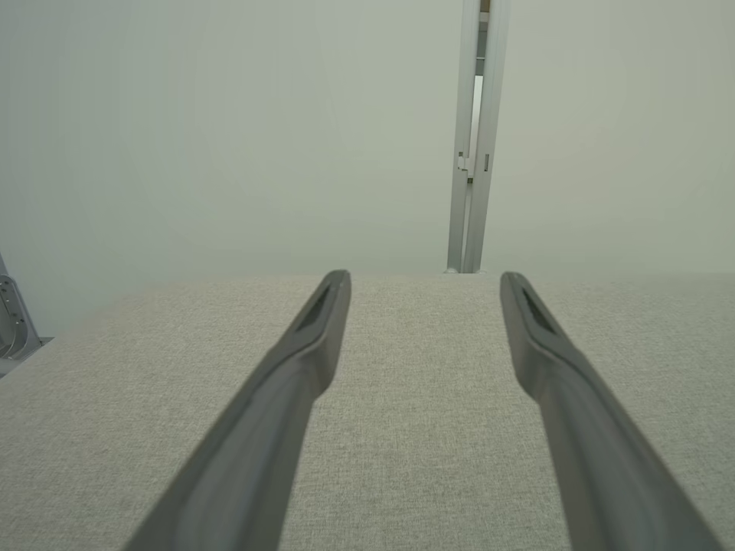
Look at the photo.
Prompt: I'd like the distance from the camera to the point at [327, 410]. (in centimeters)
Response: 29.9cm

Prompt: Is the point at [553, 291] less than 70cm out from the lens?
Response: Yep

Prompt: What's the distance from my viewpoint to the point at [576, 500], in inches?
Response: 2.4in

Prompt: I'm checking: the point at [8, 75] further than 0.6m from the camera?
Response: Yep

